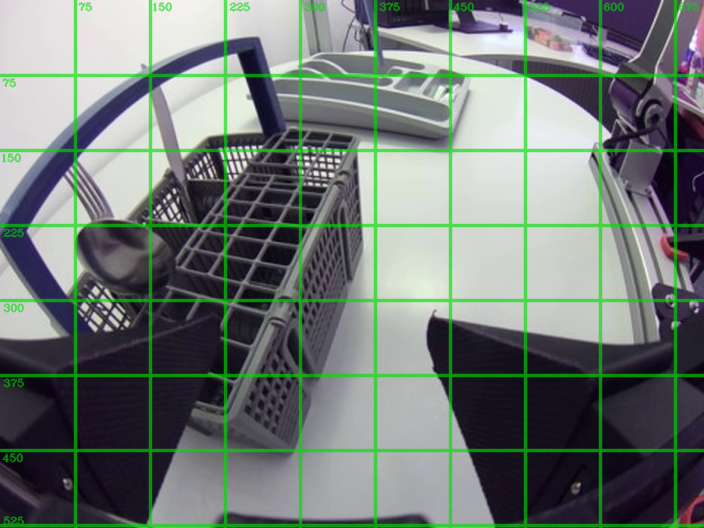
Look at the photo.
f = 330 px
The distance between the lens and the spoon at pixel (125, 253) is 11 centimeters.
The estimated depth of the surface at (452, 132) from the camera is 47 centimeters.
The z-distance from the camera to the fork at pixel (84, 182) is 17 centimeters.
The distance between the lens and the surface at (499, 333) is 7 centimeters.
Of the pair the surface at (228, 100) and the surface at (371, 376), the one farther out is the surface at (228, 100).
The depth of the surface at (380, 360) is 25 centimeters.
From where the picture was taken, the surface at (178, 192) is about 24 centimeters away.
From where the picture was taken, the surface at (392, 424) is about 22 centimeters away.
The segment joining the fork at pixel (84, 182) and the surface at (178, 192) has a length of 8 centimeters.
